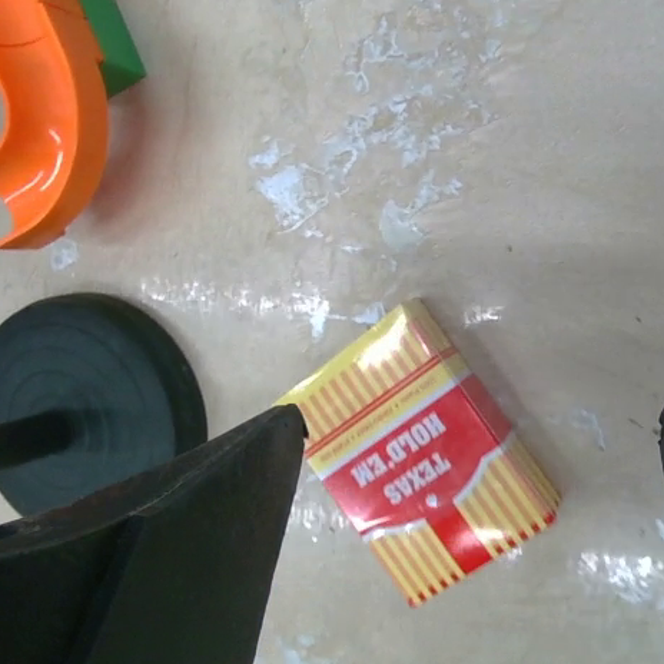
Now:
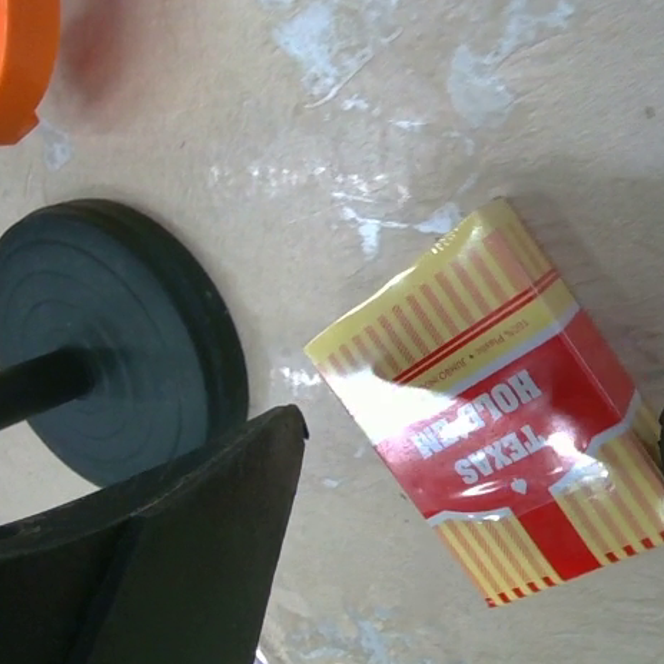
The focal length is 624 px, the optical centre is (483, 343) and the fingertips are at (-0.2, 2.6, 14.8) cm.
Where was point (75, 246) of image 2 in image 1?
[77, 328]
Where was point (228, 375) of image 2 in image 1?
[193, 432]
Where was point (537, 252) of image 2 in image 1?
[441, 335]
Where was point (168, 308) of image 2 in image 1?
[152, 376]
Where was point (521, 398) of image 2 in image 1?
[432, 434]
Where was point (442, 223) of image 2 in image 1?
[372, 316]
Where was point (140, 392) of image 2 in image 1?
[117, 446]
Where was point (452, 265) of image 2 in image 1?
[382, 342]
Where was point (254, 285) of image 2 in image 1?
[221, 361]
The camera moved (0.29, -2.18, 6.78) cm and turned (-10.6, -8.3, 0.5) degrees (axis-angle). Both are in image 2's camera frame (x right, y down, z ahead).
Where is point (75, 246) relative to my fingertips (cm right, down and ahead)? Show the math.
Match in image 1: (77, 328)
Lens distortion: small
Corrected for the turn = (77, 328) rotated by (10.6, 8.3, -0.5) degrees = (188, 219)
Parallax in x = 188 − 75 = 113 px
Pixels from centre = 188 − 483 = -295 px
Depth = (focal length × move right − pixels from centre × move ahead) / parallax = (624 × 0.29 − (-295) × 6.78) / 113 = (180.96 − (-2000.1)) / 113 = 2181.06 / 113 = 19.3 cm
Right of the camera ≈ -12.8 cm
Down from the camera ≈ -3.0 cm
Offset = (right, down, depth) − fingertips = (-12.8, -3.0, 19.3) − (-0.2, 2.6, 14.8) = (-12.6, -5.6, 4.5) cm
Between the fingers? no
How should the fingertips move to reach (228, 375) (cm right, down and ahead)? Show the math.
Match in image 1: (193, 432)
Lens distortion: small
Corrected for the turn = (193, 432) rotated by (10.6, 8.3, -0.5) degrees = (299, 316)
Parallax in x = 299 − 228 = 71 px
Pixels from centre = 299 − 483 = -184 px
Depth = (focal length × move right − pixels from centre × move ahead) / parallax = (624 × 0.29 − (-184) × 6.78) / 71 = (180.96 − (-1247.52)) / 71 = 1428.48 / 71 = 20.1 cm
Right of the camera = (x − centre x) × depth / focal length = (228 − 483) × 20.1 / 624 = -8.2 cm
Down from the camera = (y − centre y) × depth / focal length = (375 − 343) × 20.1 / 624 = 1.0 cm
Offset = (right, down, depth) − fingertips = (-8.2, 1.0, 20.1) − (-0.2, 2.6, 14.8) = (-8.0, -1.6, 5.3) cm
Between the fingers? no
